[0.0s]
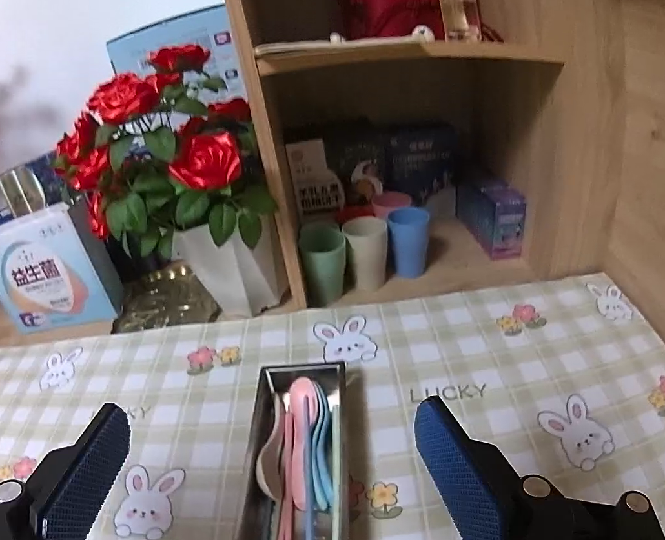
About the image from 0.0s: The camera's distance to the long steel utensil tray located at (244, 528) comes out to 28 cm.
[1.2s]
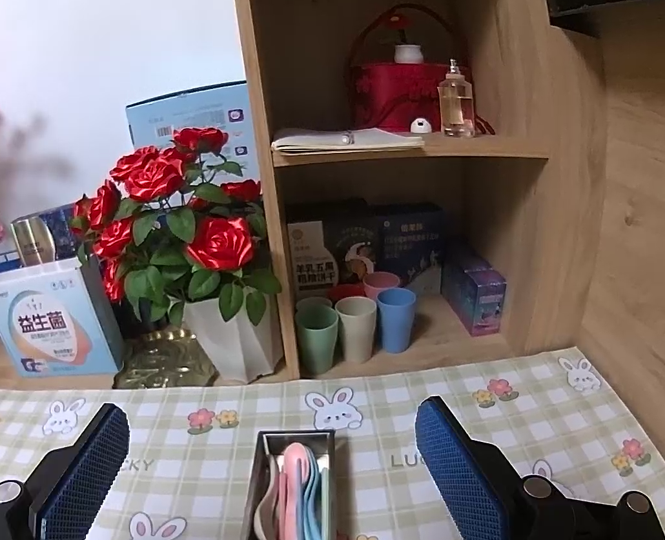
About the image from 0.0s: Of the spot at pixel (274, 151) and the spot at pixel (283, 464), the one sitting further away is the spot at pixel (274, 151).
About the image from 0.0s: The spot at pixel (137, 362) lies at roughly 53 cm from the camera.
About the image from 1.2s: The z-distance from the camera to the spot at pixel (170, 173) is 43 cm.
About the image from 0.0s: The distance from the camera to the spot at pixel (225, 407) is 45 cm.
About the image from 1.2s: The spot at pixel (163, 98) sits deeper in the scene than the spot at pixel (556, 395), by 15 cm.
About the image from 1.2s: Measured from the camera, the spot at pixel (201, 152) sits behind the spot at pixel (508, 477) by 45 cm.
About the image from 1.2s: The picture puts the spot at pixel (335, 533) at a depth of 34 cm.
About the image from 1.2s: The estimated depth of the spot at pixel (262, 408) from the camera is 57 cm.
